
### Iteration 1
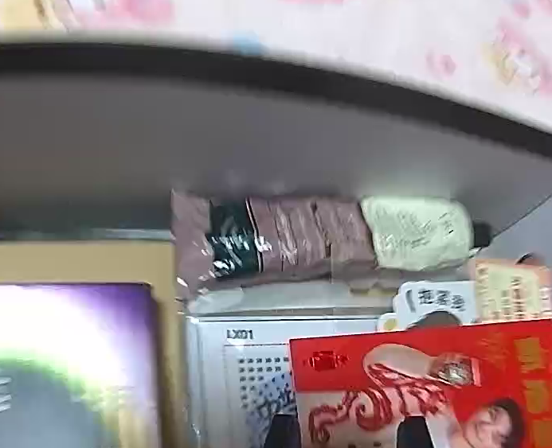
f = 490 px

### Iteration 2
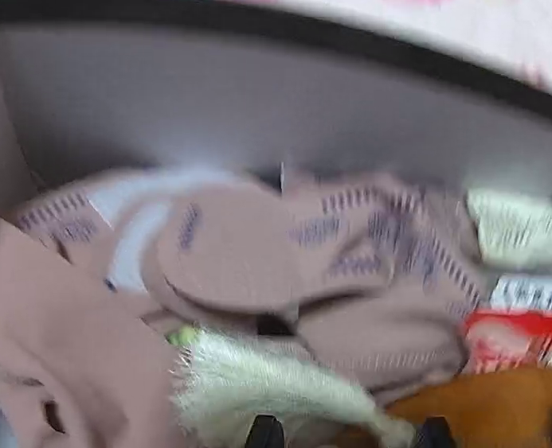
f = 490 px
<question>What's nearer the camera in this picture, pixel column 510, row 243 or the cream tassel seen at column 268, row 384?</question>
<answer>The cream tassel seen at column 268, row 384</answer>
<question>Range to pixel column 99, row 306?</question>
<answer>About 13.5 cm</answer>
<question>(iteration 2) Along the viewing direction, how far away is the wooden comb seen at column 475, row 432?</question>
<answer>About 13.6 cm</answer>
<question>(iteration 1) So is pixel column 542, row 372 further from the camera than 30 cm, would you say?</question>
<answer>No</answer>
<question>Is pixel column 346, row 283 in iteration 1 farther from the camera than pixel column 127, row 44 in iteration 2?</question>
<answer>Yes</answer>
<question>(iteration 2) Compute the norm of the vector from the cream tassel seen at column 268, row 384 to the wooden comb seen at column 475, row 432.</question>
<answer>About 6.9 cm</answer>
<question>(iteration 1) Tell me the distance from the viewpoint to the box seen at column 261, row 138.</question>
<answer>About 18.6 cm</answer>
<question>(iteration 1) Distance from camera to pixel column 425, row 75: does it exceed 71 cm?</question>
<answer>No</answer>
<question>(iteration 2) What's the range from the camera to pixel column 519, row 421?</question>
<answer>About 13.9 cm</answer>
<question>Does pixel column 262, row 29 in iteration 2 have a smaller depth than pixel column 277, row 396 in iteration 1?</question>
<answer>Yes</answer>
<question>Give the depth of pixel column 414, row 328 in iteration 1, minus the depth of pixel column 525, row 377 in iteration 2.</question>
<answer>4.5 cm</answer>
